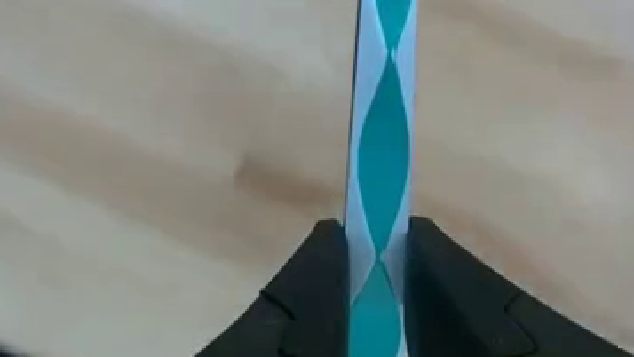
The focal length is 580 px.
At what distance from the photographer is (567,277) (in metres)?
0.19

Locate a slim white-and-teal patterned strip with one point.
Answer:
(388, 68)

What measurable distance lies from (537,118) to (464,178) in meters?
0.03

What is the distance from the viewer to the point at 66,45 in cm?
19.4

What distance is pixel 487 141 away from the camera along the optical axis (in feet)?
0.60

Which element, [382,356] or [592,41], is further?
[592,41]

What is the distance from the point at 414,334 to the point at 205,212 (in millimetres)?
125

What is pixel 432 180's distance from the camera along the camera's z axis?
0.19 meters

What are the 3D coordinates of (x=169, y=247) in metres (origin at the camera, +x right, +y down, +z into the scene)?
(-0.052, 0.024, 0.208)

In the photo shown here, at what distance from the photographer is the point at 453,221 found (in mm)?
192

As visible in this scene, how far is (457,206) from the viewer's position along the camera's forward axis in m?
0.19

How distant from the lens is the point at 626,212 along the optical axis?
0.18 m

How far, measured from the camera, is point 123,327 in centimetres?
21.8

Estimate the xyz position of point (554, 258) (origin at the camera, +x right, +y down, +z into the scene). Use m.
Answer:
(0.079, 0.026, 0.191)

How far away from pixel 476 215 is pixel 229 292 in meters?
0.09

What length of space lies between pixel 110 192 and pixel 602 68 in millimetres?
167
